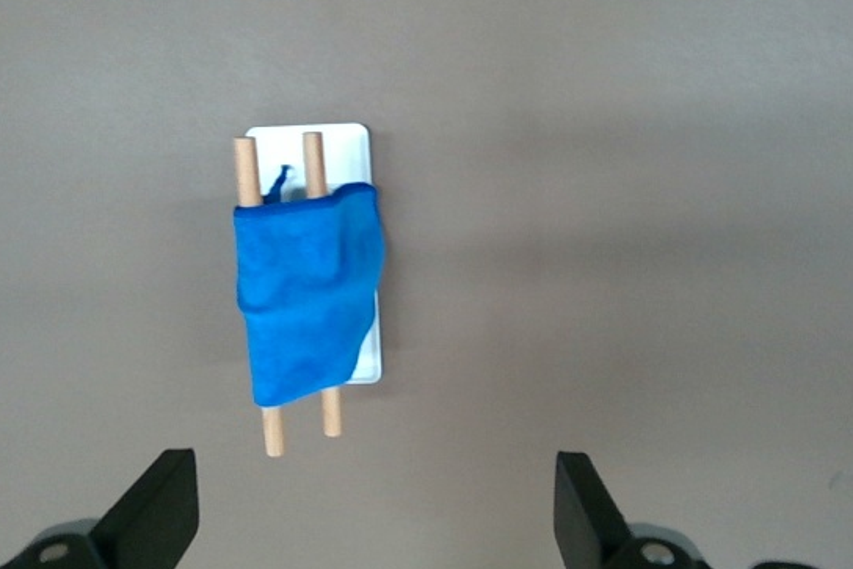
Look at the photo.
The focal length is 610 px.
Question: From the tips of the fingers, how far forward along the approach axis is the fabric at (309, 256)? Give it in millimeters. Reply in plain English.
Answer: The approach depth from the fingertips to the fabric at (309, 256) is about 278 millimeters.

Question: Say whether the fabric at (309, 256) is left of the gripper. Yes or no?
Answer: yes

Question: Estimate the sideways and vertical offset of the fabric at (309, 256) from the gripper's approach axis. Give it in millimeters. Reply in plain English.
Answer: To line the gripper up with the fabric at (309, 256) in its own frame, it should move 65 millimeters to the left and 40 millimeters up.

